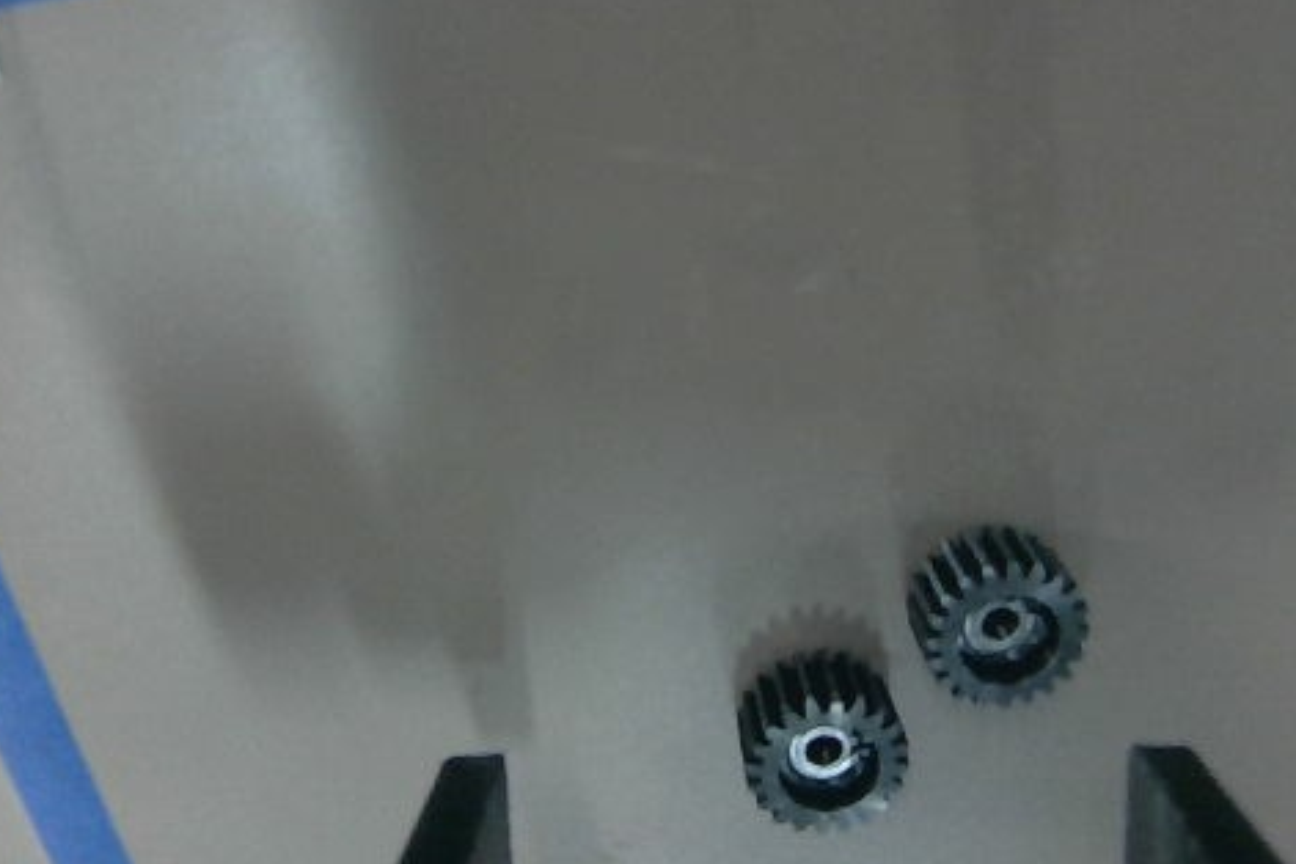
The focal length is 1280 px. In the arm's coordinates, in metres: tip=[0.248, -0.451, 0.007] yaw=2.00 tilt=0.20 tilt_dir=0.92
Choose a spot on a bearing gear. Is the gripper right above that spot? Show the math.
Bearing gear: at (997, 612)
Spot straight below the gripper: (801, 757)
Gap right in the image: about 0.026 m
Gap up in the image: about 0.018 m
Image right, in the arm's axes = (cos(yaw), sin(yaw)) = (cos(2.00), sin(2.00)) = (-0.416, 0.909)
Image up, in the arm's axes = (-sin(yaw), cos(yaw)) = (-0.909, -0.416)
Move = gap right * image right + gap up * image up = 0.026 * (-0.416, 0.909) + 0.018 * (-0.909, -0.416) = (-0.027, 0.016) m
Target = tip + move = (0.248, -0.451) + (-0.027, 0.016) = (0.221, -0.435) m
Length of the move = sqrt((-0.027)^2 + 0.016^2) = 0.031 m
Lined up (within 0.02 m)? 0.031 >= 0.02, so no
